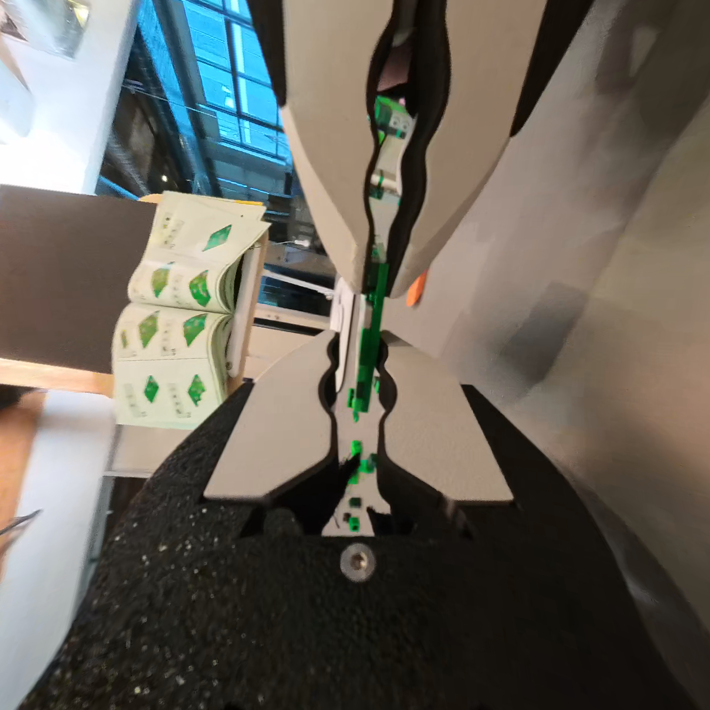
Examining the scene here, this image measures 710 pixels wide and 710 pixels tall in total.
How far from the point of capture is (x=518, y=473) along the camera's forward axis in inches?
2.69

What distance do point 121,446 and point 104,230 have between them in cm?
382.9

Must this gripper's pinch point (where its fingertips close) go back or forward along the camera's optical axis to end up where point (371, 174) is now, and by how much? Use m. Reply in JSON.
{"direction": "back", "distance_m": 0.055}

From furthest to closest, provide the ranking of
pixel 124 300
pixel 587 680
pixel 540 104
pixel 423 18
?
pixel 124 300 > pixel 540 104 > pixel 423 18 > pixel 587 680

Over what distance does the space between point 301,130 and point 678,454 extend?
129 mm

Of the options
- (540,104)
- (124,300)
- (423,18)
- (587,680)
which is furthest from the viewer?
(124,300)

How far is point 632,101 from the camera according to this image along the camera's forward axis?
10.3 cm

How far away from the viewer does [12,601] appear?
9.758 ft

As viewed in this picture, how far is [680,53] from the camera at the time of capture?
9.1 cm

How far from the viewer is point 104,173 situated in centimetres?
343.7

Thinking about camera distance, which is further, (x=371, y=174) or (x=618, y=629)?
(x=371, y=174)

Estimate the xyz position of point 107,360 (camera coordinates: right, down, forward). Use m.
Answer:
(-0.386, 0.009, 0.464)

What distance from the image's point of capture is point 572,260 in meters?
0.115

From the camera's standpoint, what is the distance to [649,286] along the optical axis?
8.9 cm

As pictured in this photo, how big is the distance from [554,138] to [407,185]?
0.092 metres

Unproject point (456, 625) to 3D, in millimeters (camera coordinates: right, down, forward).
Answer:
(15, 39, 43)

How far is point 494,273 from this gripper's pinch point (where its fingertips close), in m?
0.082

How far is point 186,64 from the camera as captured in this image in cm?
419.6

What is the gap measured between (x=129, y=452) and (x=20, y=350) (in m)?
3.710

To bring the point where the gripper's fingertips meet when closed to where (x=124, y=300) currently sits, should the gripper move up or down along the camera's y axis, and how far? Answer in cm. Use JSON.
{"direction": "up", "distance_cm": 7.7}

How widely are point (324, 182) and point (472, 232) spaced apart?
0.130 meters

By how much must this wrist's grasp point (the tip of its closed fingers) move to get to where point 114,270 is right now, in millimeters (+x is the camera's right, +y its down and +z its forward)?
(-388, -126, 336)

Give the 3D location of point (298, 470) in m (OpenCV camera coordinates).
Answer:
(-0.013, 0.026, 0.068)

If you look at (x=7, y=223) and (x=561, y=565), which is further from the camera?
(x=7, y=223)

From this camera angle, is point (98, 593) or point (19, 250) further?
point (19, 250)

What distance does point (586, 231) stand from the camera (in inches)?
4.38

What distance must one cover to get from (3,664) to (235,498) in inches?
211.53
